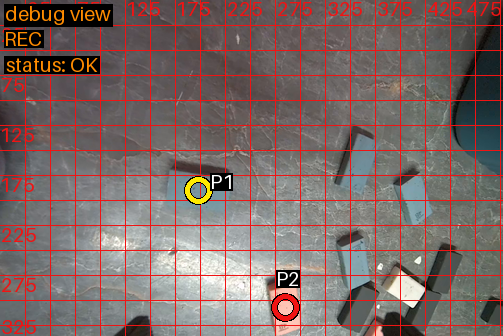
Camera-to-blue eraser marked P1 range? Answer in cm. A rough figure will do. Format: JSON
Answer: {"estimate_cm": 17}
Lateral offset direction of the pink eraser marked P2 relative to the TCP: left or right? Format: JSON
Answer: {"estimate": "right"}
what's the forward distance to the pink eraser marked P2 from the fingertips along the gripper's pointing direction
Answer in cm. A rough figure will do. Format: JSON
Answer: {"estimate_cm": 8}
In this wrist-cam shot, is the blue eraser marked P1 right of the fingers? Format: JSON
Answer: {"estimate": false}
